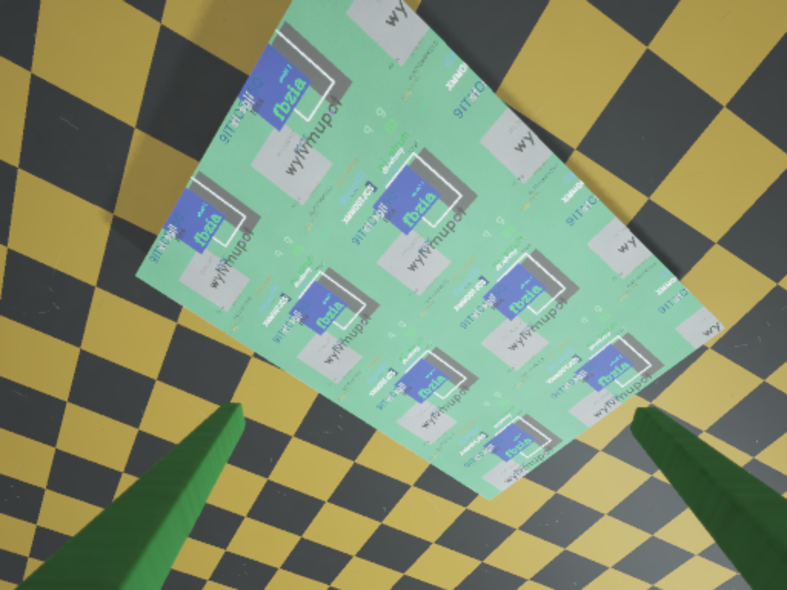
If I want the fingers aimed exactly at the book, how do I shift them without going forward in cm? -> 0.2 centimeters left and 2.1 centimeters up to line up with the book.
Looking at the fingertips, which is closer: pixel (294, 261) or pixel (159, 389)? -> I'd say pixel (294, 261).
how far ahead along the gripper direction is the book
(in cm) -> Close to 8.3 centimeters.
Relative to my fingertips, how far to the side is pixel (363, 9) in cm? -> 2.2 centimeters left to line up with pixel (363, 9).
